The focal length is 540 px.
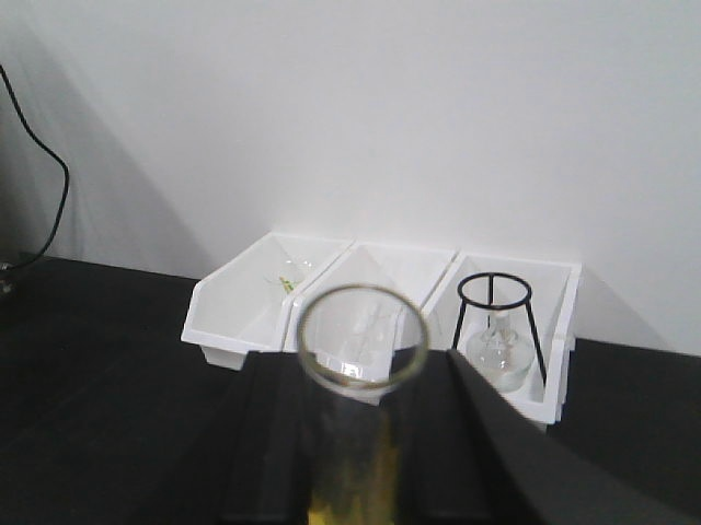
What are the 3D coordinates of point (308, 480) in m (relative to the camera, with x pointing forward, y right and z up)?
(0.088, -0.007, -0.038)

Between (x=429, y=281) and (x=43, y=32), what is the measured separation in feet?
2.52

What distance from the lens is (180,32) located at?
2.633ft

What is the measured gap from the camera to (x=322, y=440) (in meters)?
0.09

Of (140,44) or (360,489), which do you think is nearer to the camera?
(360,489)

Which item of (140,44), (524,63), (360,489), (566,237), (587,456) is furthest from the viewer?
(140,44)

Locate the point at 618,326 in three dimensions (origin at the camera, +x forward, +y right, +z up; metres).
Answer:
(0.701, 0.344, -0.106)

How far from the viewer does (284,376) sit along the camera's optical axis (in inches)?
4.22

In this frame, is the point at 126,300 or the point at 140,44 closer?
the point at 140,44

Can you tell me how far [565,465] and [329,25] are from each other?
0.70 m

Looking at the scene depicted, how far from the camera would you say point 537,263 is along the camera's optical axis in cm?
70.7

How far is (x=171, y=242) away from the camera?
1.00 metres

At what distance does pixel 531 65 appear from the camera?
0.62m

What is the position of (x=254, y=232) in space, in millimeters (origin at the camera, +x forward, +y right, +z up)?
(905, -160, 20)

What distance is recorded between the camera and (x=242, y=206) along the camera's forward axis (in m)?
0.89

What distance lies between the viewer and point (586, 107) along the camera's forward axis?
61.0 centimetres

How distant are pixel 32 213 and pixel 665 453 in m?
1.18

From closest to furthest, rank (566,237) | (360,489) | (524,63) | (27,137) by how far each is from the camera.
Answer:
(360,489), (524,63), (566,237), (27,137)

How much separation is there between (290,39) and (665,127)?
46.6 cm

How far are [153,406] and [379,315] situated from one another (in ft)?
2.17

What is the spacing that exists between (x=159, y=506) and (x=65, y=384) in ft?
2.59

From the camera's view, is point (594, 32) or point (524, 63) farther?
point (524, 63)

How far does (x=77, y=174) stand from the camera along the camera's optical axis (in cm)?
103.5
